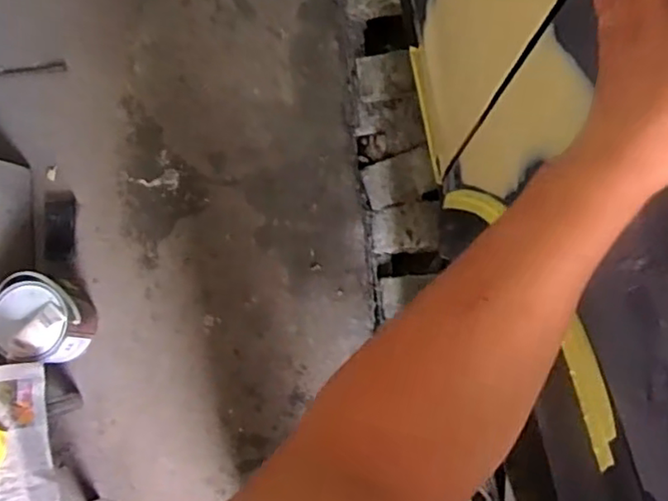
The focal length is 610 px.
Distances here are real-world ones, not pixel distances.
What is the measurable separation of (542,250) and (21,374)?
1.068m

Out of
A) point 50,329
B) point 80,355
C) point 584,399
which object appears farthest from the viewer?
point 80,355

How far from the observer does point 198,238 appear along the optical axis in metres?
1.392

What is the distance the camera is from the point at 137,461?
1.311m

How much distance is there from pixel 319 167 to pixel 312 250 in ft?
0.617

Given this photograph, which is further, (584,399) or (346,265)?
(346,265)

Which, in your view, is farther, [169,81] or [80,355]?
[169,81]

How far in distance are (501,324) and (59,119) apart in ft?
4.967

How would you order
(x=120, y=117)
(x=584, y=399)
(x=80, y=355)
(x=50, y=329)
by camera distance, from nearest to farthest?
(x=584, y=399) < (x=50, y=329) < (x=80, y=355) < (x=120, y=117)

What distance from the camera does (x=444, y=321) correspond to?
0.314m

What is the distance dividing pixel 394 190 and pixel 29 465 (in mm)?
967

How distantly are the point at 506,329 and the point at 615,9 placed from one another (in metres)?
0.199

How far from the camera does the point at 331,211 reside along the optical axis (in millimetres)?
1398

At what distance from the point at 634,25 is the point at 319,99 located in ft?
3.863

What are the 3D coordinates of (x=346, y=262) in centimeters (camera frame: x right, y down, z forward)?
(2.9, 2.7, 140.6)

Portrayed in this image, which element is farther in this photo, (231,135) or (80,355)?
(231,135)

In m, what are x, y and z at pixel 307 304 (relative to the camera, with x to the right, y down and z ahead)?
(-0.062, 0.123, 1.394)

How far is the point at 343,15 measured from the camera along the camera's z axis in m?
1.530

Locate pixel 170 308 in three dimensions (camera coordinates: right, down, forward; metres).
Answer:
(-0.371, 0.132, 1.374)

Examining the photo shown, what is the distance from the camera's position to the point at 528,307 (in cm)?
31.4

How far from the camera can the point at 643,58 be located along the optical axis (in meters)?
0.325

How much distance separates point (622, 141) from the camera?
12.39 inches

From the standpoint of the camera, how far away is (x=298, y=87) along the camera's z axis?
147.4 cm
